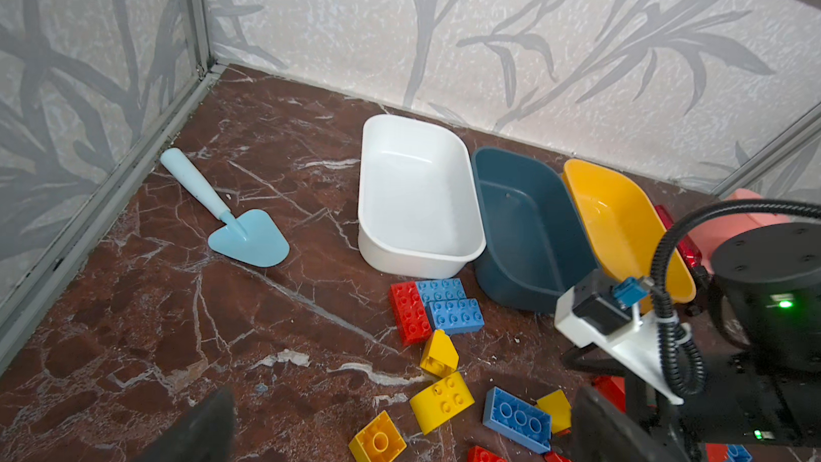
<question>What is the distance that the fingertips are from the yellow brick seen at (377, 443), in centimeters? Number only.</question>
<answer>23.8</answer>
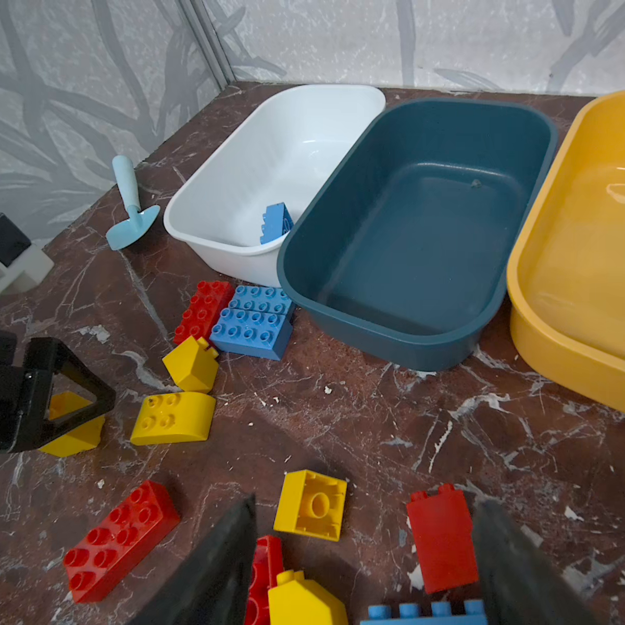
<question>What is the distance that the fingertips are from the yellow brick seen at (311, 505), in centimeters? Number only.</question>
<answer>13.2</answer>
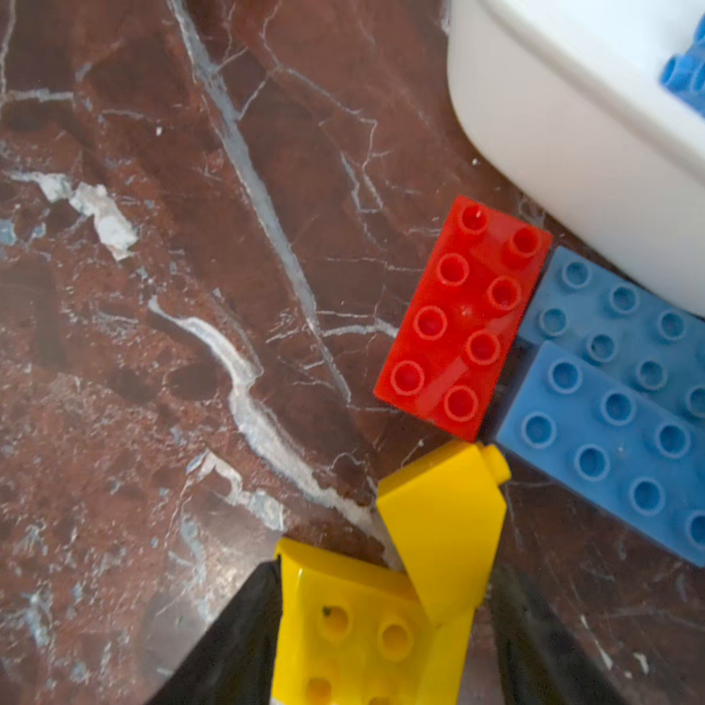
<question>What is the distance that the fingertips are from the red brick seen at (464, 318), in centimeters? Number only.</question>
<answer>7.0</answer>
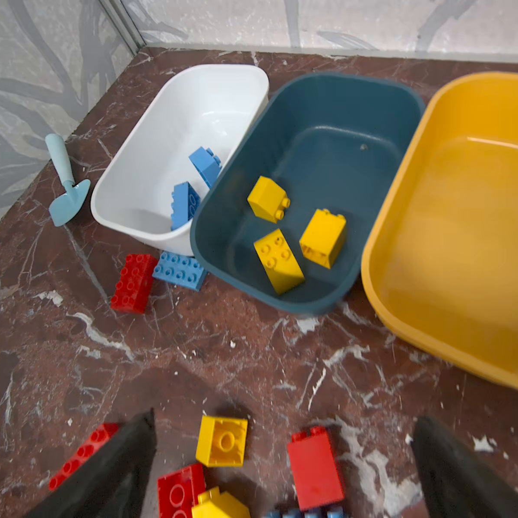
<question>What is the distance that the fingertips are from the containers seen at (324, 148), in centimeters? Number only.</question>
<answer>32.7</answer>
